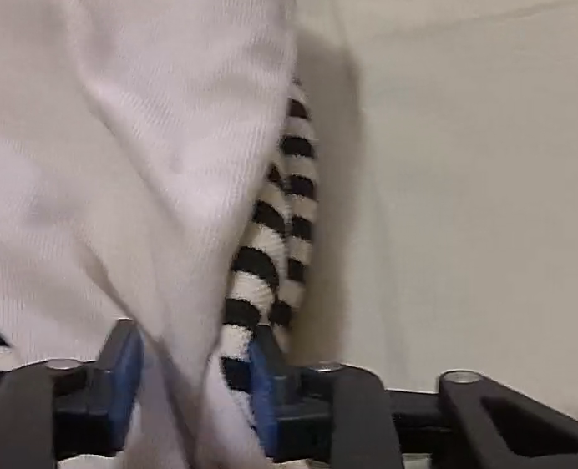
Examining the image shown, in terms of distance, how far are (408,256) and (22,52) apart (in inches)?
5.74

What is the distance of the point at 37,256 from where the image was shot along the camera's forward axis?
149 millimetres

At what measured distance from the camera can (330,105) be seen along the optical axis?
0.823 ft

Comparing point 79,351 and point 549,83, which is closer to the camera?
point 79,351

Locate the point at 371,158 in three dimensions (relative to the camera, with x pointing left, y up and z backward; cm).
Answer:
(-3.2, 2.9, -23.8)

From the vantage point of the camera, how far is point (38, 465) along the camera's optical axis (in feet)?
0.212

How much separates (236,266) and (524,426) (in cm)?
7.8

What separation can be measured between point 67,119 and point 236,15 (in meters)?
0.054

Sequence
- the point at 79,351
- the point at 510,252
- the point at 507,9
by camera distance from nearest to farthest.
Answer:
the point at 79,351, the point at 510,252, the point at 507,9

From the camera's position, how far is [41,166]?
15.7 cm

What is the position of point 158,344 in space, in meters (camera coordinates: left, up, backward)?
(0.029, -0.025, -0.139)

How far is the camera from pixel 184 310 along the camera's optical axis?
13.7 cm

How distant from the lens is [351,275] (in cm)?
22.3

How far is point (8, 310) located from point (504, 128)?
185mm

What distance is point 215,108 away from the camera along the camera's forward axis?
15.3 centimetres

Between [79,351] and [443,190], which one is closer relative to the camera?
[79,351]

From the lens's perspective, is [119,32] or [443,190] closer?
[119,32]

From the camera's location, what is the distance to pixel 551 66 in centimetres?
23.3

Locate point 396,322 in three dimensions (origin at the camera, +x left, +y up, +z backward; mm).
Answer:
(-38, -31, -213)

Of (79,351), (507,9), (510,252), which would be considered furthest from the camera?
(507,9)

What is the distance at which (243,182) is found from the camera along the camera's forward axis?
145 millimetres

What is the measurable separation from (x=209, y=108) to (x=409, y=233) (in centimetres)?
10.0

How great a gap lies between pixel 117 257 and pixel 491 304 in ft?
0.421
